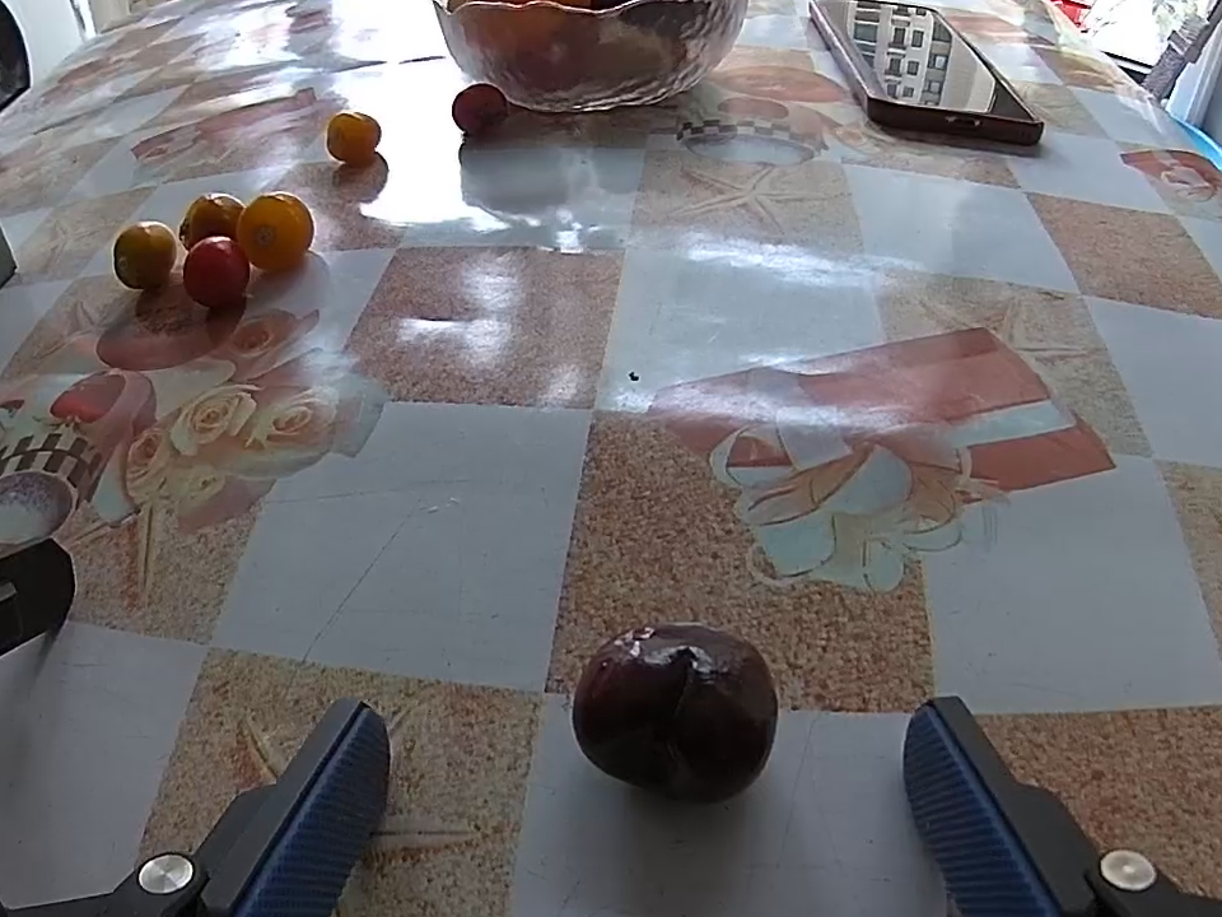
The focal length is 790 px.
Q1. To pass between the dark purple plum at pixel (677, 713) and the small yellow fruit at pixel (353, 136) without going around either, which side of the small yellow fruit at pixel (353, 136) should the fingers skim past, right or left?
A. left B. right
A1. B.

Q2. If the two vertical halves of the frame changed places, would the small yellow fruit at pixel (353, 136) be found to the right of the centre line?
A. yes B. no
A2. A.

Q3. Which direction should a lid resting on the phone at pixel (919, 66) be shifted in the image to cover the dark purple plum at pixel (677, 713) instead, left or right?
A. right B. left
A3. B.

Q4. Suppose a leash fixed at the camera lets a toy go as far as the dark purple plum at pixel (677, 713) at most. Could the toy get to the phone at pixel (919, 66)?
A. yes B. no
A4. B.

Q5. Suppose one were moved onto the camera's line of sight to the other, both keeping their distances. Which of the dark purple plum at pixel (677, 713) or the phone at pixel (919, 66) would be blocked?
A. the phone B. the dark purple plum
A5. A.

